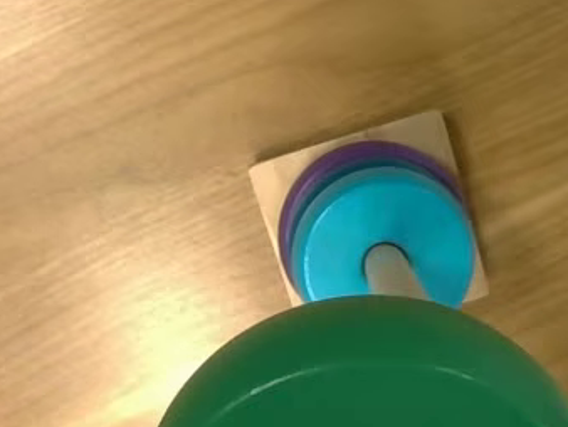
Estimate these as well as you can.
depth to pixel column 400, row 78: 29 cm
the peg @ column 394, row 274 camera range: 19 cm
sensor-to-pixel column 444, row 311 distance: 8 cm
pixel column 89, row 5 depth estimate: 29 cm
